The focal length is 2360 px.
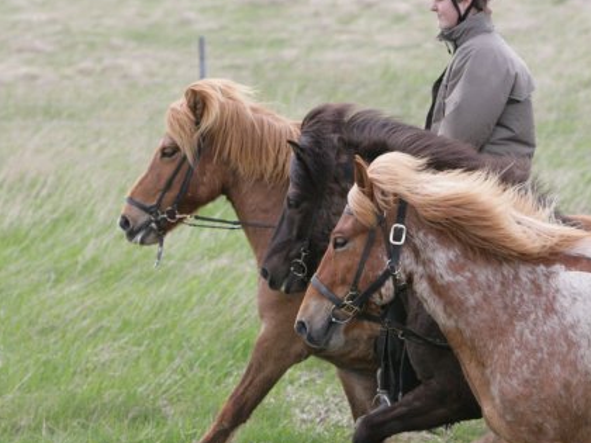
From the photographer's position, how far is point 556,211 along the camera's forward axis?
11.1m

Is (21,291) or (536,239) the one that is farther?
(21,291)

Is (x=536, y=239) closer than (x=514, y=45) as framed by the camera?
Yes

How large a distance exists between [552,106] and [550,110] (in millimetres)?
402

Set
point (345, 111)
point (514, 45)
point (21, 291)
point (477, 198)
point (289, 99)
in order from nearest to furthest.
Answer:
point (477, 198) → point (345, 111) → point (21, 291) → point (289, 99) → point (514, 45)

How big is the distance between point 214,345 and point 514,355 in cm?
720

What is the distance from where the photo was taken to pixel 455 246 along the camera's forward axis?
947cm

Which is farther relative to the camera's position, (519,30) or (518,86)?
(519,30)

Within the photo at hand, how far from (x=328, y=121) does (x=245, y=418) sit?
1953 millimetres

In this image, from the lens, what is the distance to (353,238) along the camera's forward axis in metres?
9.56

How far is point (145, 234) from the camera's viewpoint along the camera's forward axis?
1369 centimetres

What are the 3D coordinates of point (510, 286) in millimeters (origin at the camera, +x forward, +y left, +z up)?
(9461, -861, -260)

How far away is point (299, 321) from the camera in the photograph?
9.76m

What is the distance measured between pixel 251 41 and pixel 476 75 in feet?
99.6

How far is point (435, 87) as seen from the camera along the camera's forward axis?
12.6 meters

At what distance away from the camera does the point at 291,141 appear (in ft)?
37.4

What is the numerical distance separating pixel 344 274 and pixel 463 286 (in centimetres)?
50

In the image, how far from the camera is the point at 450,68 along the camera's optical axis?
12.2 m

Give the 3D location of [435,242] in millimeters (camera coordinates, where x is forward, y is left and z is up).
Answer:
(9468, -562, -85)

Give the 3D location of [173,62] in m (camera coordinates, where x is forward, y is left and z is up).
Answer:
(39.32, 2.02, 2.64)

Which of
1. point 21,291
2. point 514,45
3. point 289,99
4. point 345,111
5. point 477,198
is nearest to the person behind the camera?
point 477,198

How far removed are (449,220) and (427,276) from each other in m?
0.28

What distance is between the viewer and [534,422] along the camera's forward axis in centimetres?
925
